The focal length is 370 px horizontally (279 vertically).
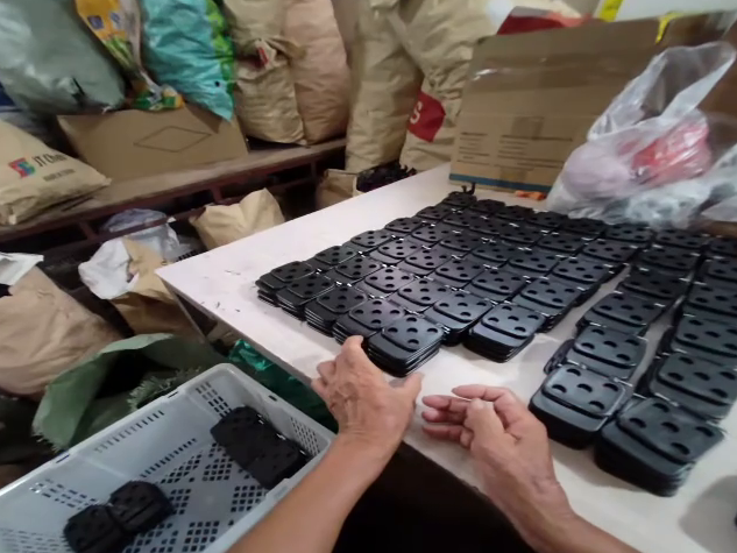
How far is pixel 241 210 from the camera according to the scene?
1.428 metres

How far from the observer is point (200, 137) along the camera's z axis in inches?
58.51

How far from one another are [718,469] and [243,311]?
57.8 cm

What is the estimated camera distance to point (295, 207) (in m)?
2.097

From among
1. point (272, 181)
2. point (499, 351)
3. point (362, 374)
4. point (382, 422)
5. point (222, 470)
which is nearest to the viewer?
point (382, 422)

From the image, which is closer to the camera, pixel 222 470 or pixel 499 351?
pixel 499 351

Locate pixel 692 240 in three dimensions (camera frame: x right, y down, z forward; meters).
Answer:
(0.522, -0.073, 0.658)

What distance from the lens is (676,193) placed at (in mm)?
685

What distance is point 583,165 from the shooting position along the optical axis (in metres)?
0.673

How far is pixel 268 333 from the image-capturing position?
50.5 cm

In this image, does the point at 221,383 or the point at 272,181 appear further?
the point at 272,181

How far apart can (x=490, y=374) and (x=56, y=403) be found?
82.1 cm

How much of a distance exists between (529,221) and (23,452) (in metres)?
1.886

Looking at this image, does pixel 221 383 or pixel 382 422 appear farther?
pixel 221 383

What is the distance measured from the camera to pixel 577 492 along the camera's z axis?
0.998 ft

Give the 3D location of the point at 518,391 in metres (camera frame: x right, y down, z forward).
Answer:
(0.161, 0.166, 0.393)

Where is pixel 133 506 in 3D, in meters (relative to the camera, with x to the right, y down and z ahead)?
(-0.384, 0.497, 0.509)

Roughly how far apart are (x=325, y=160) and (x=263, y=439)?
1.562 m

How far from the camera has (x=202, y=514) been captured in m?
0.526

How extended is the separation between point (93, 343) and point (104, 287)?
0.263m

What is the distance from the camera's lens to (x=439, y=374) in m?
0.417

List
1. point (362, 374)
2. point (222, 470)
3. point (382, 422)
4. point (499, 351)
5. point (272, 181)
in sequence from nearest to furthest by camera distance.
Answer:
point (382, 422)
point (362, 374)
point (499, 351)
point (222, 470)
point (272, 181)

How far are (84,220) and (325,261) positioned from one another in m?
0.974
